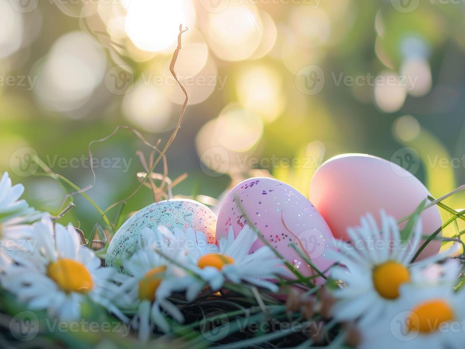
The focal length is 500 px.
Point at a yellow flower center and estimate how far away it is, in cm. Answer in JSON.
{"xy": [430, 316], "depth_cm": 15.4}
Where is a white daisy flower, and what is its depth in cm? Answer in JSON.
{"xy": [375, 267], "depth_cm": 16.9}
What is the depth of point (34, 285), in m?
0.165
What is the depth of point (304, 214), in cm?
23.5
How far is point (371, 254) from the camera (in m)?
0.172
